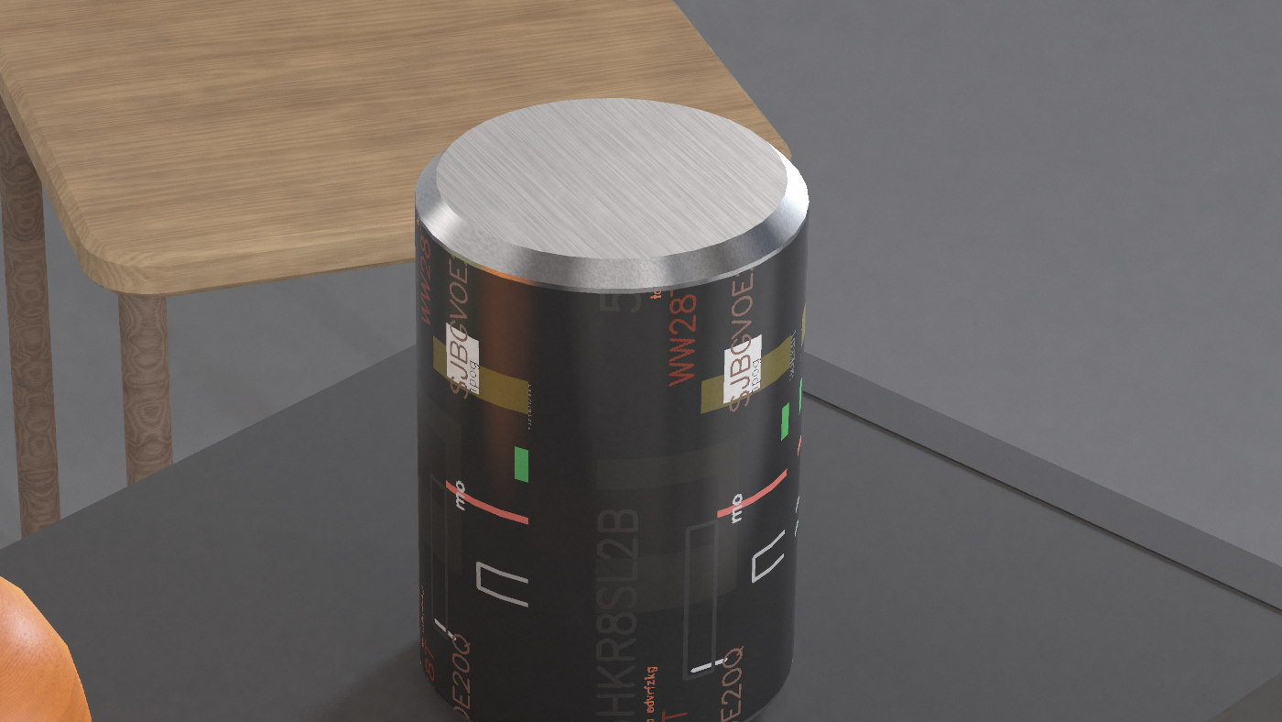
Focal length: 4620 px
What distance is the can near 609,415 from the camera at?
2.8 ft
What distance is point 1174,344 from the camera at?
11.7 ft
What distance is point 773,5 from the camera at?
13.4 ft
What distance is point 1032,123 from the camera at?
12.7 ft
